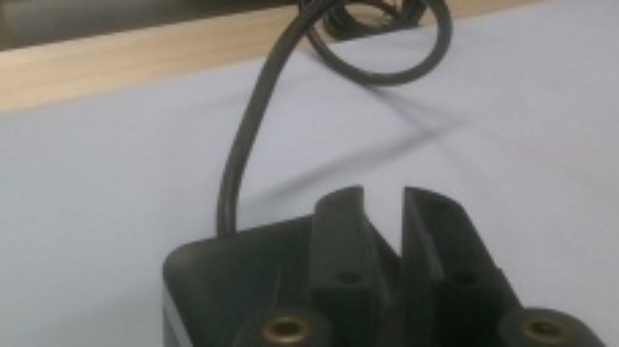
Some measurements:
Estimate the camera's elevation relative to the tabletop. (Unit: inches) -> It's 6.6 inches up.
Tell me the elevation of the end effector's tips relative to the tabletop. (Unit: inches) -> The drop is 3.6 inches.
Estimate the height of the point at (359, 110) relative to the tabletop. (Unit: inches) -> Its height is 0.0 inches.
